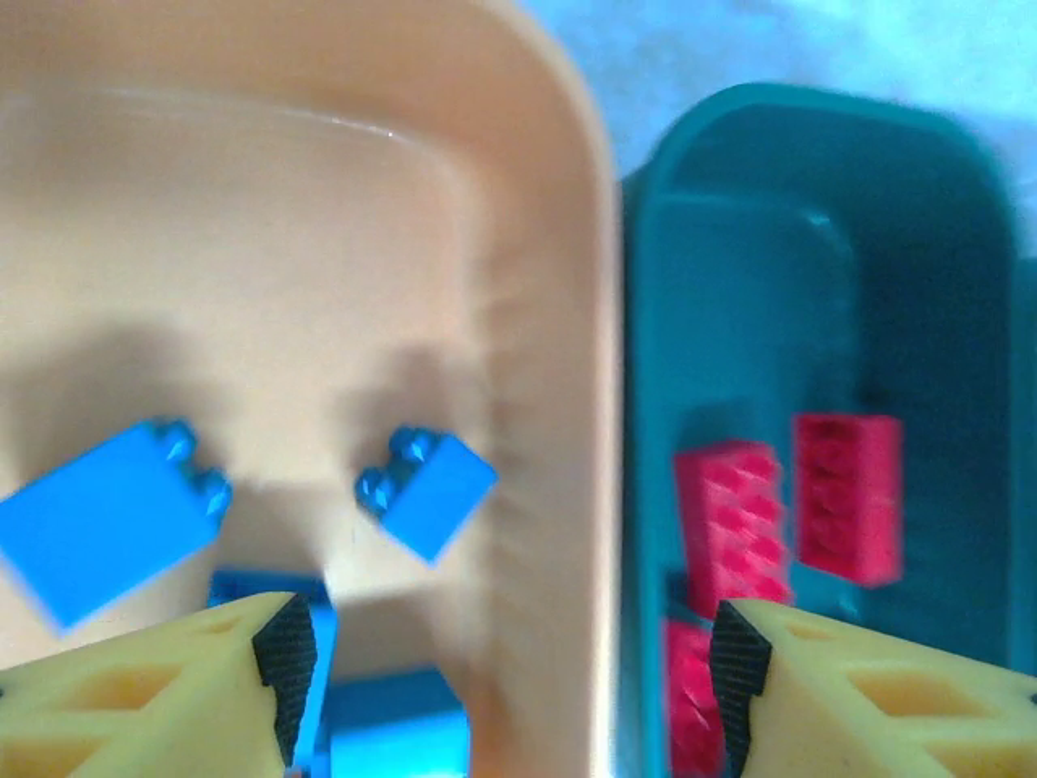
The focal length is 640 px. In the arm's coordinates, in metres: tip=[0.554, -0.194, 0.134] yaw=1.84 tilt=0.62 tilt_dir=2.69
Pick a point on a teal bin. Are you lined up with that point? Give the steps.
Teal bin: pixel (940, 292)
Going straight down, the gripper lands at: (379, 524)
Error right in the image ≈ 0.210 m
Error up in the image ≈ 0.074 m
Image right, in the arm's axes = (cos(yaw), sin(yaw)) = (cos(1.84), sin(1.84)) = (-0.266, 0.964)
Image up, in the arm's axes = (-sin(yaw), cos(yaw)) = (-0.964, -0.266)
Move = error right × image right + error up × image up = 0.210 × (-0.266, 0.964) + 0.074 × (-0.964, -0.266) = (-0.127, 0.183) m
Target = tip + move = (0.554, -0.194) + (-0.127, 0.183) = (0.427, -0.011) m
Distance to move = √((-0.127)² + 0.183²) = 0.223 m
Lined up (within 0.02 m)? 0.223 ≥ 0.02, so no
